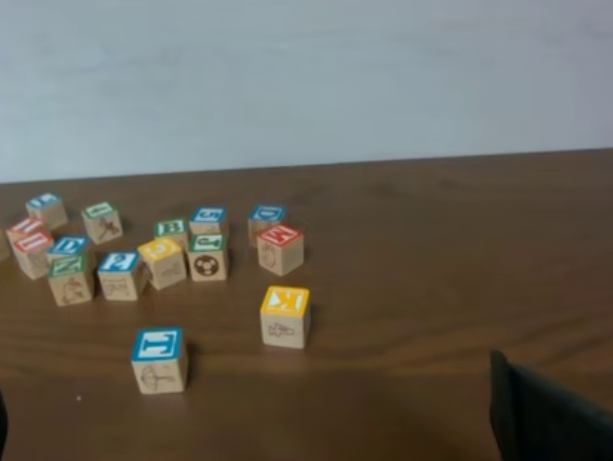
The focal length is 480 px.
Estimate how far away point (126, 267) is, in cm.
39.2
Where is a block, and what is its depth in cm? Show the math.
Pixel: (159, 356)
Edge pixels: (159, 328), (159, 393)
Span in pixels = 393 - 328 = 65 px
Actual span ~ 4.2 cm
Distance = focal length * actual span / span in pixels = 480 * 4.2 / 65 = 31.0 cm
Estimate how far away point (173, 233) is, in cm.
43.3
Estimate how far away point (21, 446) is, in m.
0.290
